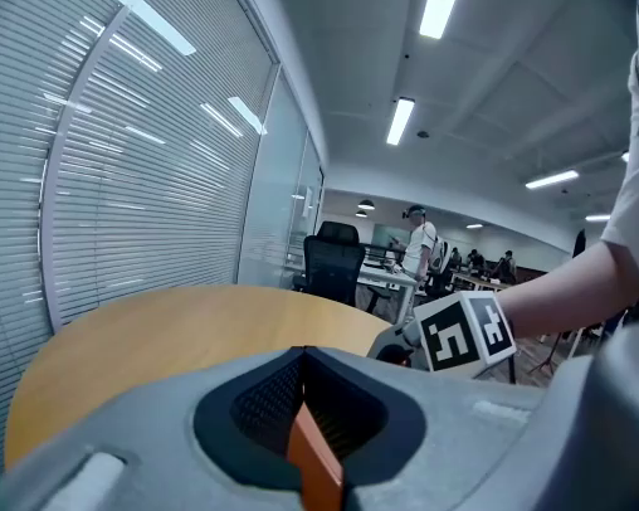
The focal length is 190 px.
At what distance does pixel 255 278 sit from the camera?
166.4cm

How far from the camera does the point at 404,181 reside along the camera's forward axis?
4158 mm

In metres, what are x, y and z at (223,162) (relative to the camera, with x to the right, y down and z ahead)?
(-0.544, -0.532, 0.942)

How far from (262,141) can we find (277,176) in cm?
44.6

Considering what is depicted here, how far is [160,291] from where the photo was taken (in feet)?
1.864

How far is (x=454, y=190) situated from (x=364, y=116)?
2.802 metres

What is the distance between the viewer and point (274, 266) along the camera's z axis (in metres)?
2.093

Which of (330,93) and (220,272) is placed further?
(330,93)

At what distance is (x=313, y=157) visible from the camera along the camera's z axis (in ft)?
9.928

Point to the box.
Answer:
(317,470)

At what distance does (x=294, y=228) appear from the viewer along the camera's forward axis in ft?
8.747

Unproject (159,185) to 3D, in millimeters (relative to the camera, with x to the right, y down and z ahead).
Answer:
(-641, -284, 591)

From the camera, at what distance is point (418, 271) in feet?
7.504

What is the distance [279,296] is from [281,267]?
1539 mm

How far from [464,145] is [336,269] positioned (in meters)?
4.416

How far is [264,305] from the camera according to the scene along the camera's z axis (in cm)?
68.5

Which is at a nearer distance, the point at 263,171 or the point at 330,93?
the point at 263,171

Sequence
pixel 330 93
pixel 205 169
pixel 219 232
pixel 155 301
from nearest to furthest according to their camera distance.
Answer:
pixel 155 301
pixel 205 169
pixel 219 232
pixel 330 93
